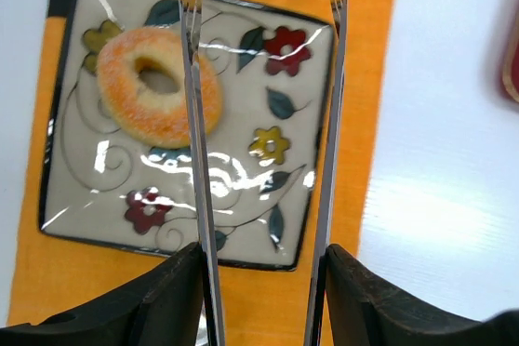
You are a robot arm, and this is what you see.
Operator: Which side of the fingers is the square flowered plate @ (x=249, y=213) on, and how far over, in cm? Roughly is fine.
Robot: left: 2 cm
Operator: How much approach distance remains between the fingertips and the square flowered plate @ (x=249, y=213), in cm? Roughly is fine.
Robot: 11 cm
